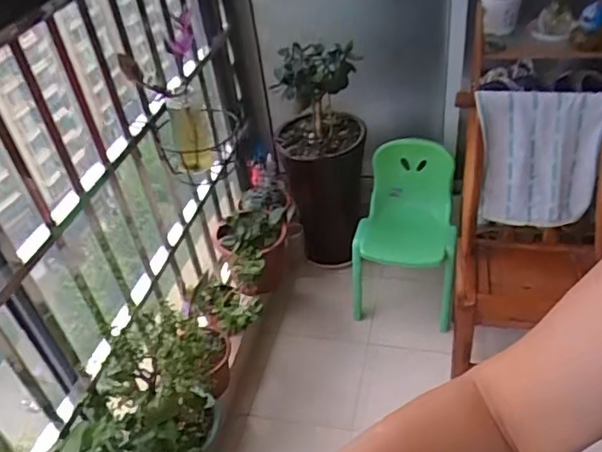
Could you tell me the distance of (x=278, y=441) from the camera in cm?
157.4

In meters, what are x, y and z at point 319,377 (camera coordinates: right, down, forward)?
(0.055, 0.446, 1.664)

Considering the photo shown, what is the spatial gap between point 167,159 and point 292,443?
0.845 meters

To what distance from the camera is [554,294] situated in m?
1.420

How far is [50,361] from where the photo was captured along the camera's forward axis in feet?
3.657

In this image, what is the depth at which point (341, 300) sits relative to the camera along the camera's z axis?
1.942 m

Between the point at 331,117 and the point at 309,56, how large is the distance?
0.745 feet

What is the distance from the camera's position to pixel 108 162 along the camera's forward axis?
3.940 ft

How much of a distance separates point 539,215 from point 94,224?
1.103 m

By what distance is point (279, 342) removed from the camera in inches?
68.39

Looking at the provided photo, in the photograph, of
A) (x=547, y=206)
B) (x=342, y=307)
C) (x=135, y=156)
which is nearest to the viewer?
(x=135, y=156)

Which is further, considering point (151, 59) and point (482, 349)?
point (482, 349)

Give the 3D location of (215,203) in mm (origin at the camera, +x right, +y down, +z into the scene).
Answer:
(-253, -68, 1687)

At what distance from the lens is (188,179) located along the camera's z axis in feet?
4.653

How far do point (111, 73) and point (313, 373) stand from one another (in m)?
0.991

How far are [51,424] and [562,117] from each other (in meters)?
1.353

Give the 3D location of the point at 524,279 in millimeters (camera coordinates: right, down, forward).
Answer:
(577, 138, 1448)

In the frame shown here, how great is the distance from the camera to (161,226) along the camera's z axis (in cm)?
145.4

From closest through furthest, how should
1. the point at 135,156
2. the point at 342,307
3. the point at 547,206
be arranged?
1. the point at 135,156
2. the point at 547,206
3. the point at 342,307

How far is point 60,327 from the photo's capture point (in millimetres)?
1125

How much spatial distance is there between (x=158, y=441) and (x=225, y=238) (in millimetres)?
676

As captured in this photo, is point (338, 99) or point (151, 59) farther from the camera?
point (338, 99)

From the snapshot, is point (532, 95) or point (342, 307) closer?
point (532, 95)
